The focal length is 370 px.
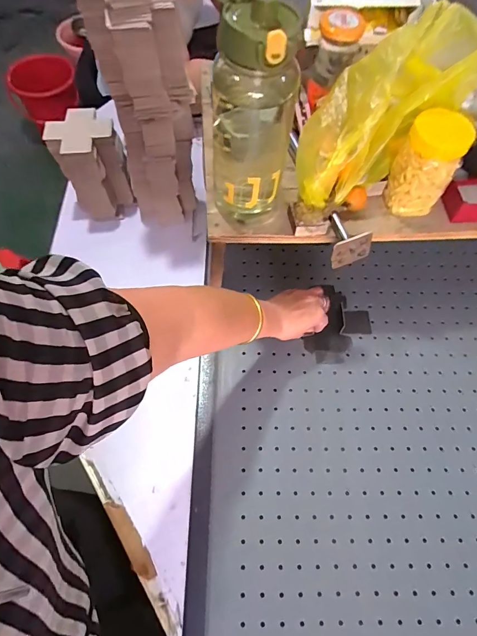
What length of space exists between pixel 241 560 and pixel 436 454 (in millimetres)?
328

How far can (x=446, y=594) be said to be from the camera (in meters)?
0.43

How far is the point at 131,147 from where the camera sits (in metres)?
0.66

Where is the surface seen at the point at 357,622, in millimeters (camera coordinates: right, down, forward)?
(153, 390, 417)

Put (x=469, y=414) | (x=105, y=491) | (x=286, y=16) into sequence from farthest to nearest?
(x=469, y=414) > (x=105, y=491) > (x=286, y=16)

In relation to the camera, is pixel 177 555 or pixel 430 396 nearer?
pixel 177 555

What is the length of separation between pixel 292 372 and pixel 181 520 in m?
0.28

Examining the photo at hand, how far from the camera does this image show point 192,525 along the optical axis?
476 mm

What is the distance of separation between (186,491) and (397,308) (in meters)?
0.48

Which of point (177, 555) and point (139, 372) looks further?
point (177, 555)

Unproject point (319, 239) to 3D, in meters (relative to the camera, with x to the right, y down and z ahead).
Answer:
(0.110, -0.102, 0.507)

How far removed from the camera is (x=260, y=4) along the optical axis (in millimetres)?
345

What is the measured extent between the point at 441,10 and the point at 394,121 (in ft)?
0.55

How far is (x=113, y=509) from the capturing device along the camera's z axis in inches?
19.35

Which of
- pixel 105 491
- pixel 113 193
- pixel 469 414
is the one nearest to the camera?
pixel 105 491

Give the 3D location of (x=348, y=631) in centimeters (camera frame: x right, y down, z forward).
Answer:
(13.9, 39.8, 41.2)

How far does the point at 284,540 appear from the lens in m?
0.46

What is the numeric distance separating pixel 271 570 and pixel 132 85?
0.68 metres

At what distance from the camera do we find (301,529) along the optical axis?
0.47 m

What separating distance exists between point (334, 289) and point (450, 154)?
0.885 feet

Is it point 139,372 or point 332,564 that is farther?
point 332,564

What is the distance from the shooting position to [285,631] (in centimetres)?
41.1

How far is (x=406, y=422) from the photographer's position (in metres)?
0.55
